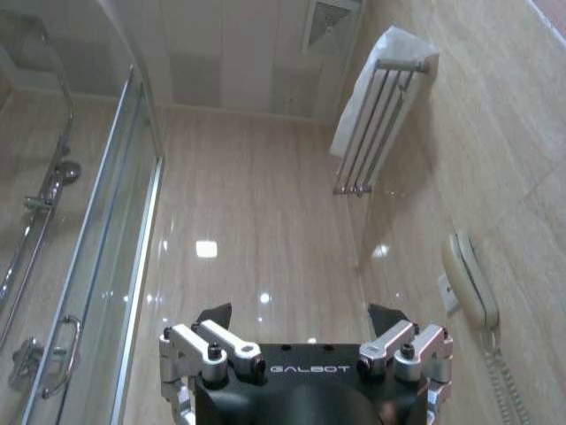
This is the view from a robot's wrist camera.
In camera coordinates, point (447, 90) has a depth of 3.1 feet.
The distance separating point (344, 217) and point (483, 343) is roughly 3.4 feet.
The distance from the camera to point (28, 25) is 4.2 feet.
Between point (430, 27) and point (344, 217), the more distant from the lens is point (344, 217).
